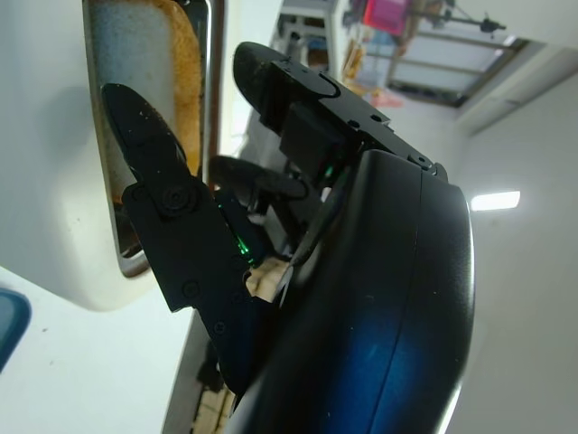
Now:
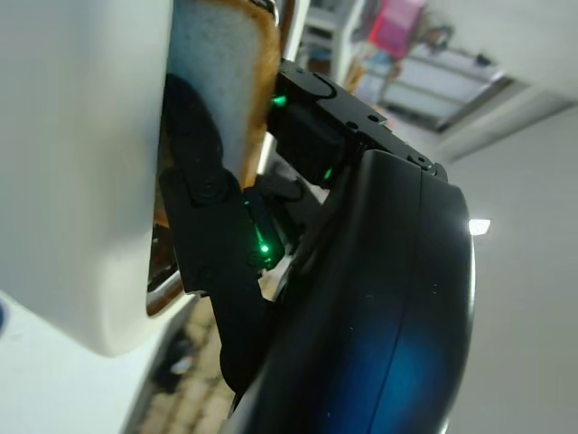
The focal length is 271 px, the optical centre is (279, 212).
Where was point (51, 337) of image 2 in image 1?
[74, 331]
